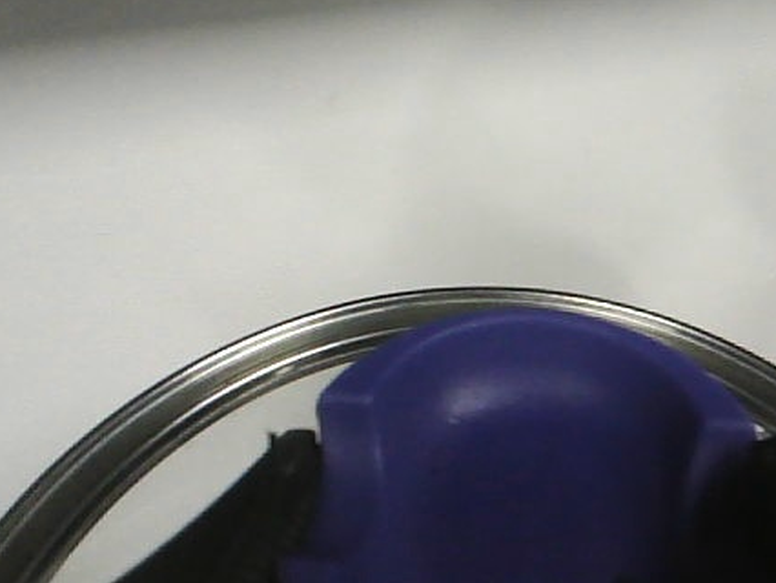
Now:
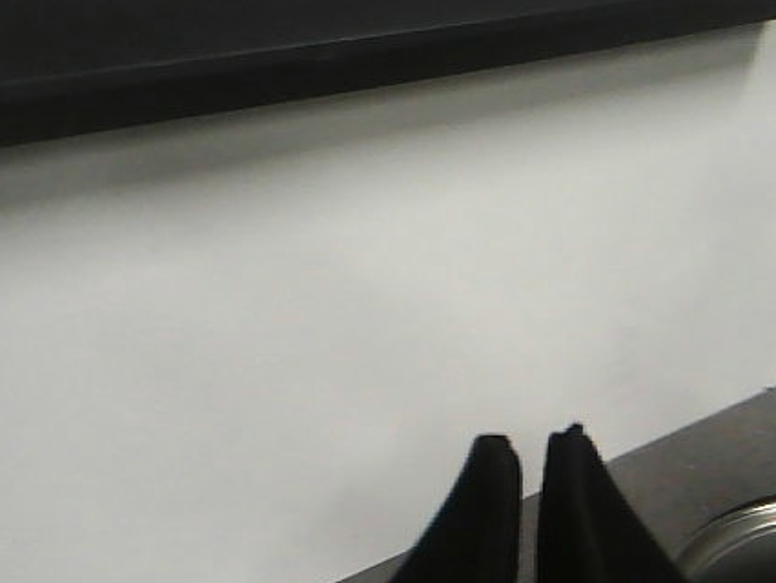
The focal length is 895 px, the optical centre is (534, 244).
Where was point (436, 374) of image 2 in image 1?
[632, 282]
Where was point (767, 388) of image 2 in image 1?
out of view
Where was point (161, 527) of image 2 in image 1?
hidden
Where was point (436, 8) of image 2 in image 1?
out of view
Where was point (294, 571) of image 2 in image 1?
hidden
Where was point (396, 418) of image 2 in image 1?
hidden
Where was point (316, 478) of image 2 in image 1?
hidden
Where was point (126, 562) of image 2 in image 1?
hidden
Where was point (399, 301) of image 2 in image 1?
[601, 188]
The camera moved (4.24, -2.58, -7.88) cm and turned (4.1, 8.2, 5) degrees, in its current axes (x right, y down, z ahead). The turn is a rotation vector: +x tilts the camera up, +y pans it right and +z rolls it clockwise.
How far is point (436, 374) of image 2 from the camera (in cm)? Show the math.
Same point in image 1: (632, 282)
Lens distortion: small
Without the rotation = (632, 282) rotated by (-4.1, -8.2, -5) degrees = (510, 343)
Parallax in x = 510 - 436 = 74 px
Pixels from centre = 510 - 534 = -24 px
Depth = (focal length * move right - pixels from centre * move ahead) / parallax = (895 * 4.24 - (-24) * (-7.88)) / 74 = (3794.8 - 189.12) / 74 = 3605.68 / 74 = 48.7 cm
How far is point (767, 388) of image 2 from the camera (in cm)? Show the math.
Same point in image 1: out of view, so can't triangulate
Depth: about 67.0 cm
